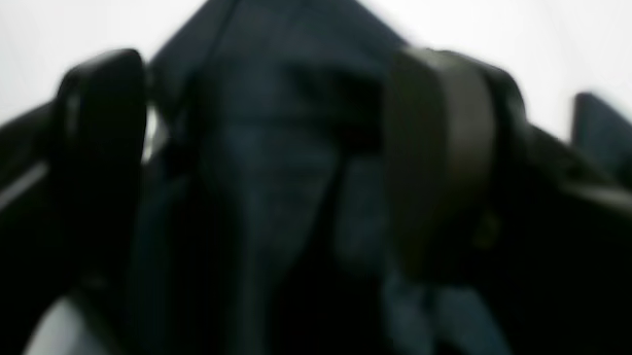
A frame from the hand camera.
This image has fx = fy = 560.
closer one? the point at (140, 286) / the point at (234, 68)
the point at (140, 286)
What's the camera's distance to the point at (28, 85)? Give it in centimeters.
15.5 centimeters
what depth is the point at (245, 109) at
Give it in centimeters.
18.3 centimeters
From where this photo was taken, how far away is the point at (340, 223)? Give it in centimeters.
17.9 centimeters
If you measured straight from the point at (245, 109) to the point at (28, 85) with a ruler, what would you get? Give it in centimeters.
6.7 centimeters
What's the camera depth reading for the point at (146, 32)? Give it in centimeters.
17.6 centimeters
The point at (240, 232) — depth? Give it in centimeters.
17.3 centimeters
